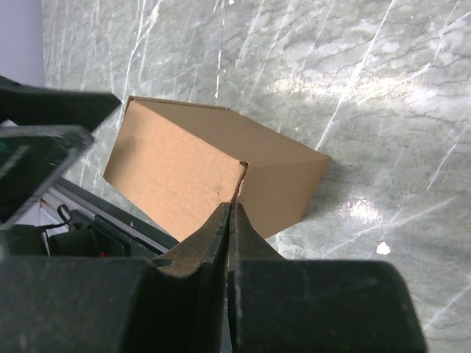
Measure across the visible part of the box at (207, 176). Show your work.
Actual span ≈ 14.8 cm
Edges: (118, 134), (299, 220)
Span in the image = √((299 − 118)² + (220 − 134)²) = 200 px
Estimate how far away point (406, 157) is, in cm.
18.4
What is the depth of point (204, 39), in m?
0.289
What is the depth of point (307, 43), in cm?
22.0
